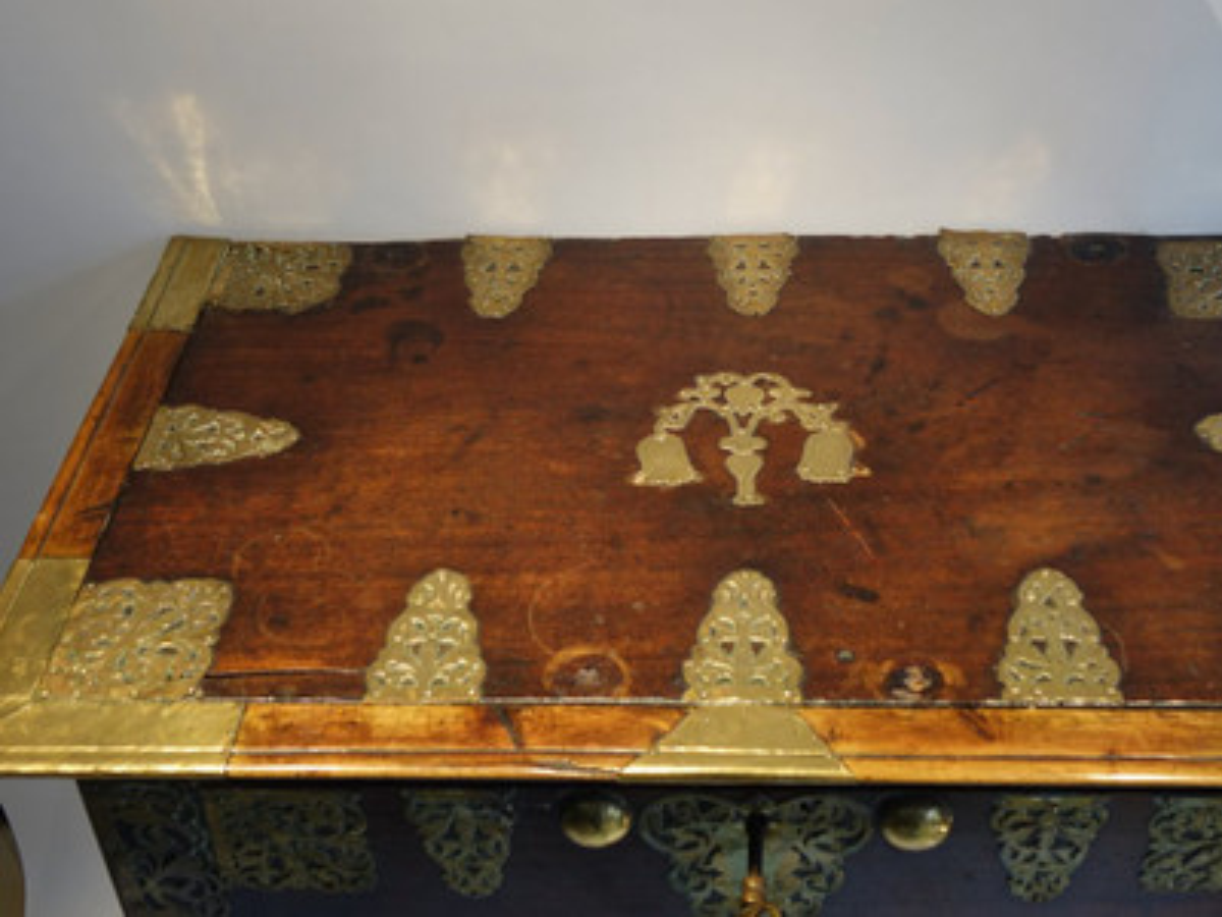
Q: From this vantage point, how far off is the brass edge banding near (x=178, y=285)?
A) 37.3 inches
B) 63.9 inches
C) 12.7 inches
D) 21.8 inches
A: B
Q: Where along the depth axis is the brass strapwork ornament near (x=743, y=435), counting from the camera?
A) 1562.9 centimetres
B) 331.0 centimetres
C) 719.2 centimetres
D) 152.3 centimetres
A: D
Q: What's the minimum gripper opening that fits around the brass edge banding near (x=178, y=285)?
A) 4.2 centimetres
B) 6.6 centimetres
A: A
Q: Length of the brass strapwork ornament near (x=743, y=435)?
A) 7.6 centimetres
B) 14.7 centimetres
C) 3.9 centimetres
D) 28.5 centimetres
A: B
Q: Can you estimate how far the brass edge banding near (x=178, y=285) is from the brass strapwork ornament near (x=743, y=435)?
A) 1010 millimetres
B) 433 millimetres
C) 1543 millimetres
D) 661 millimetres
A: B
